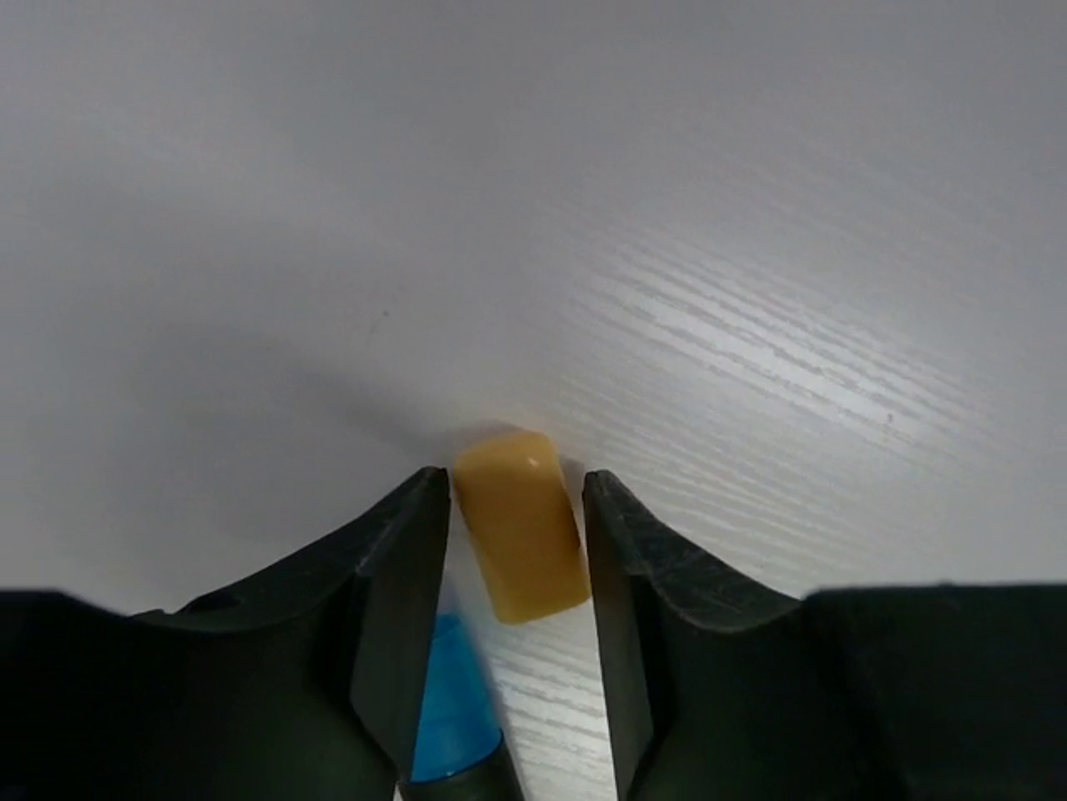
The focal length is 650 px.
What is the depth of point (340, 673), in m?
0.073
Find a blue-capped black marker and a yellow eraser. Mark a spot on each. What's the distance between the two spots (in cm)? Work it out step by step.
Blue-capped black marker: at (460, 750), depth ≈ 14.4 cm
Yellow eraser: at (517, 509), depth ≈ 13.7 cm
Difference across the image ≈ 5.6 cm
Depth difference = 14.4 - 13.7 = 0.7 cm
Distance = √(difference across the image² + depth difference²) = √(5.6² + 0.7²) = 5.6 cm
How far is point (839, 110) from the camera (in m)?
0.146
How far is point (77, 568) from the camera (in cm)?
14.8
